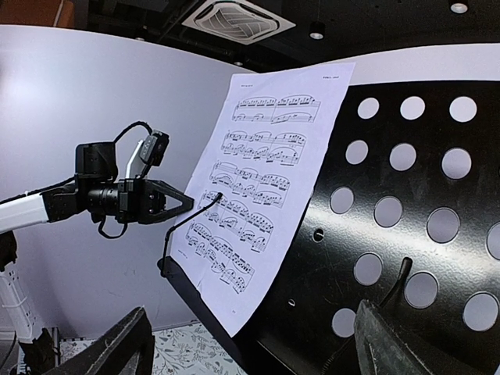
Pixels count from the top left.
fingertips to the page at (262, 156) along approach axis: 0.223 m
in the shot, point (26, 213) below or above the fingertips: Above
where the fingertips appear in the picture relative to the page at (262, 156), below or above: Below
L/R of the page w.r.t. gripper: Right
